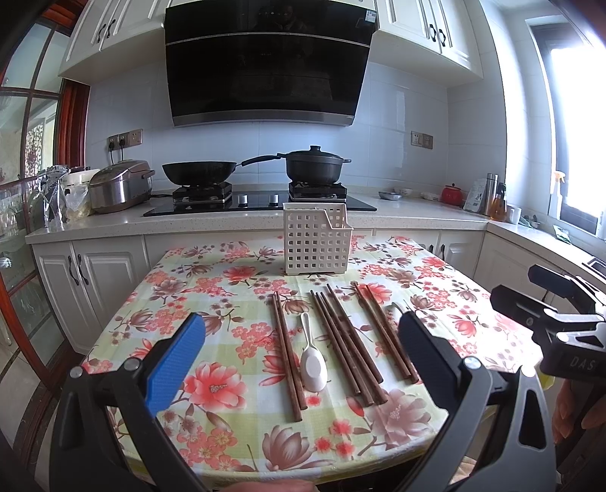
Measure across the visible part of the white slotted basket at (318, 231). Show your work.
True span ≈ 14.3 cm
Edges: (284, 238), (351, 237)
Apparent span = √((351 - 284)² + (238 - 237)²) = 67 px
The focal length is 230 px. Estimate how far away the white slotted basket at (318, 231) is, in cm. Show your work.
Depth = focal length · true span / apparent span = 230 · 14.3 / 67 = 49.1 cm
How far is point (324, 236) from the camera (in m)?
0.49
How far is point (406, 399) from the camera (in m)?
0.22
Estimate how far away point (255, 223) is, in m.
0.64
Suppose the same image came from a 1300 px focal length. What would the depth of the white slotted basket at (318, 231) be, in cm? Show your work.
Depth = focal length · true span / apparent span = 1300 · 14.3 / 67 = 277.5 cm
